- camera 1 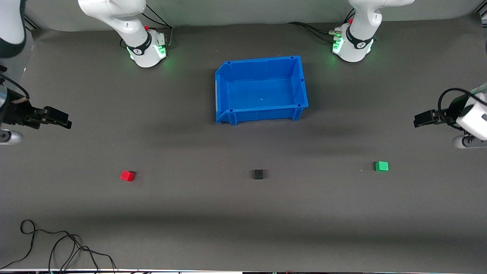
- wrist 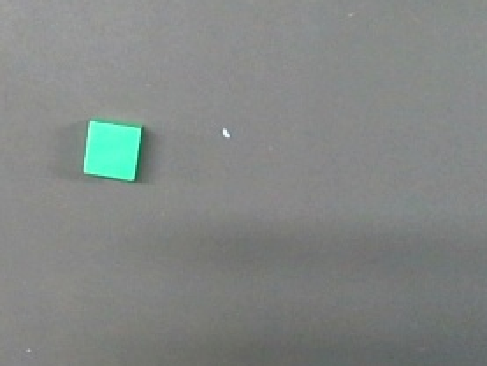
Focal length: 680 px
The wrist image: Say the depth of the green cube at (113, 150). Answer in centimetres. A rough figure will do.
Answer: That's 47 cm.
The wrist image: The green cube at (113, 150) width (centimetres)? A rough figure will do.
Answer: Best guess: 4 cm.
